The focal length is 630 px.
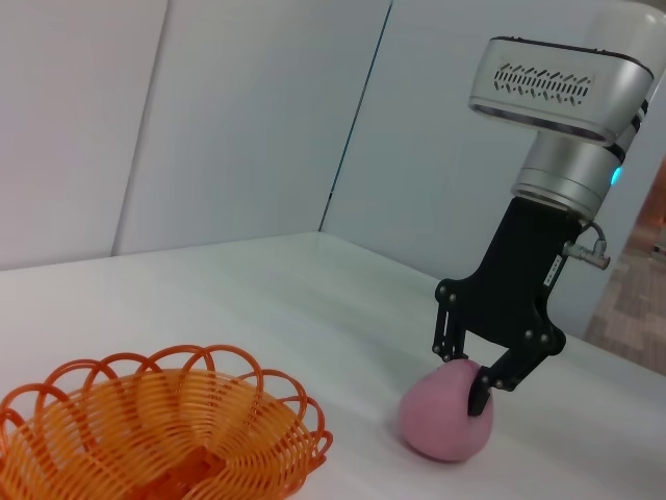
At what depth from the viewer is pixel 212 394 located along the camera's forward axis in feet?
1.176

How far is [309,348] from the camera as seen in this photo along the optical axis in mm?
518

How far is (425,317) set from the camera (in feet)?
2.270

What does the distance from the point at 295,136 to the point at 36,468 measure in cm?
57.2

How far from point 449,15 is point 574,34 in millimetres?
160

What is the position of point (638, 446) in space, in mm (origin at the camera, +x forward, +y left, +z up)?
(531, -259, -160)

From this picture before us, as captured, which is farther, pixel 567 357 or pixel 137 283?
pixel 567 357

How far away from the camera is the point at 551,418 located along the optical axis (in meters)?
0.532

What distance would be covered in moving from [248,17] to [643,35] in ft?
1.275

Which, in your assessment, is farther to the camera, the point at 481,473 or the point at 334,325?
the point at 334,325

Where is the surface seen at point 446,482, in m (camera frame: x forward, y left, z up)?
(0.388, -0.073, -0.140)

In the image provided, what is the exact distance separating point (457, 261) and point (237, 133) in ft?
1.202

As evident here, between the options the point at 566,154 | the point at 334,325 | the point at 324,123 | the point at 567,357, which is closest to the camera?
the point at 566,154

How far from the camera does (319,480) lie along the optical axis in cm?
35.3

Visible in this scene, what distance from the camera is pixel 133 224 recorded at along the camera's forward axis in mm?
595

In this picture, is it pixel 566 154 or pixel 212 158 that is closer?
pixel 566 154

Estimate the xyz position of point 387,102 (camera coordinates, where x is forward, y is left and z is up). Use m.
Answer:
(0.885, -0.086, 0.210)

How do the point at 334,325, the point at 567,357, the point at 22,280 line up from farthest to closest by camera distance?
the point at 567,357 → the point at 334,325 → the point at 22,280

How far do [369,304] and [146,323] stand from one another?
27.1 cm

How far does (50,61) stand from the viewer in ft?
1.508

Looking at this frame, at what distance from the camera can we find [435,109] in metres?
0.861

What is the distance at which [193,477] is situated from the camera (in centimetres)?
30.9

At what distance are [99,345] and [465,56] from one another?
0.621 metres
